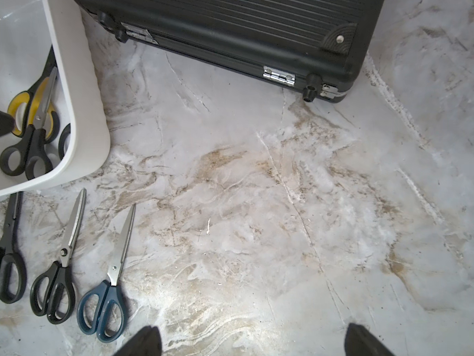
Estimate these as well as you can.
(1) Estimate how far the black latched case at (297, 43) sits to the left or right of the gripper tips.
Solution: 3.5 centimeters to the right, more or less.
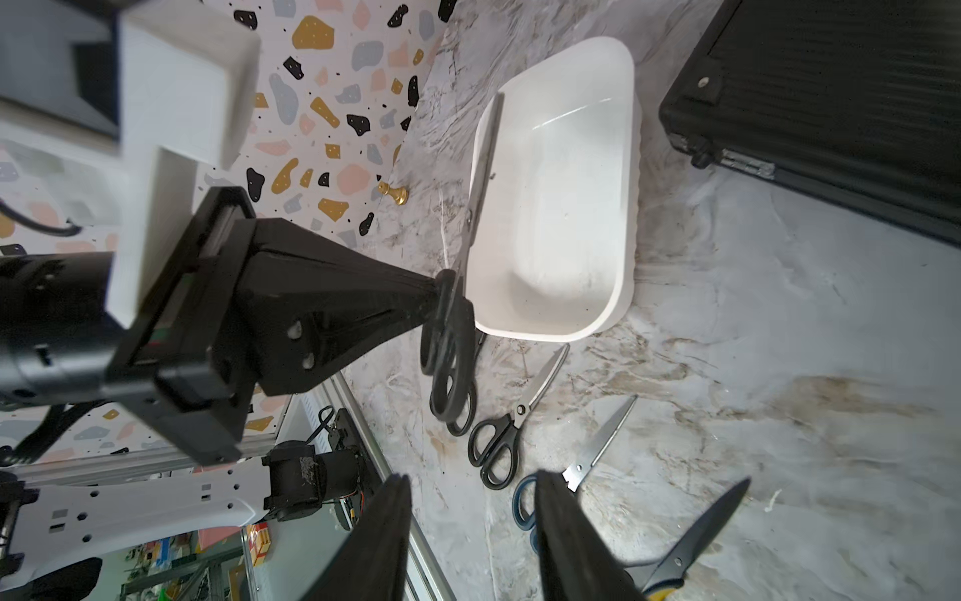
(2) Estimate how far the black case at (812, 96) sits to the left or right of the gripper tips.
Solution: 19.2 centimeters to the right, more or less.
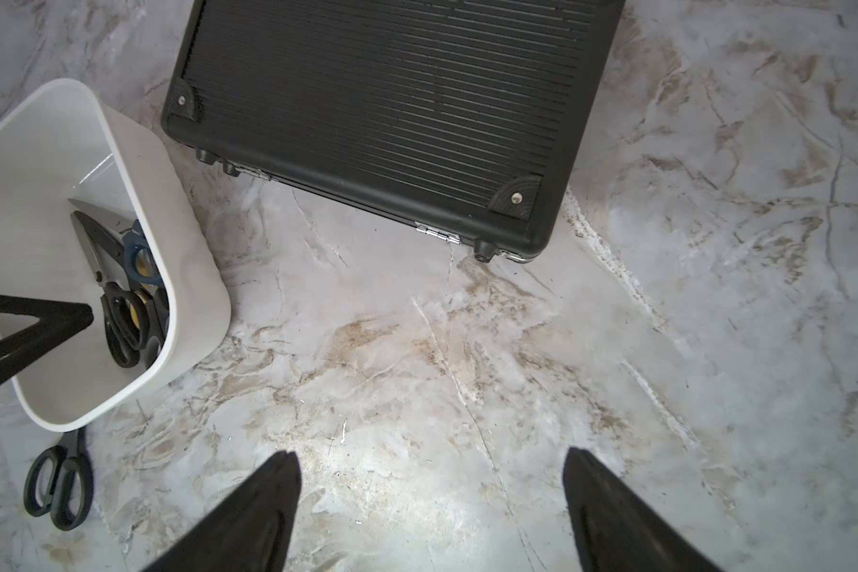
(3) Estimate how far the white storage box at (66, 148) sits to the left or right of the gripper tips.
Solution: 35.5 centimeters to the left, more or less.
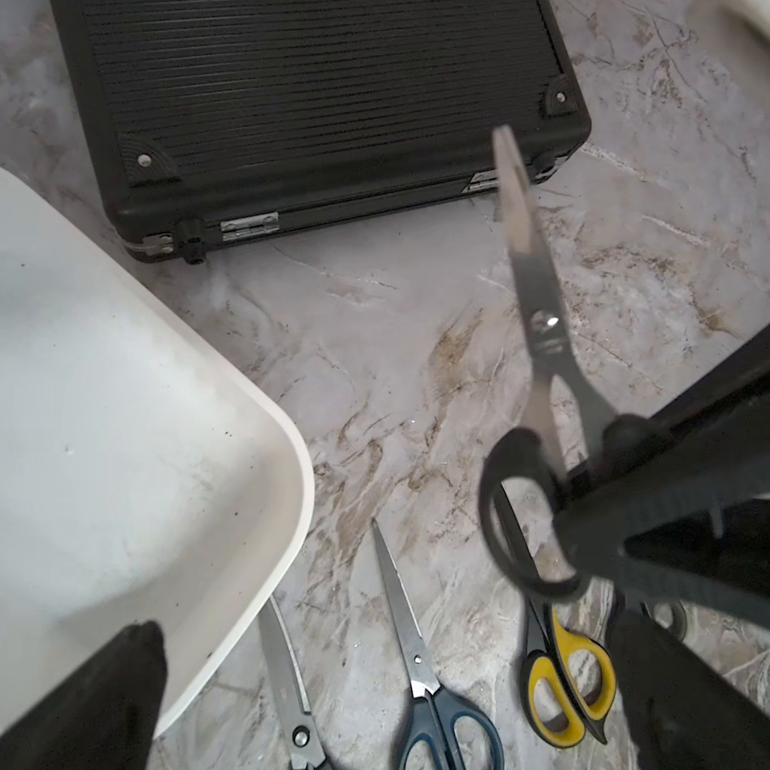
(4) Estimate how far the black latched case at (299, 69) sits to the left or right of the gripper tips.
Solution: 4.9 centimeters to the left, more or less.
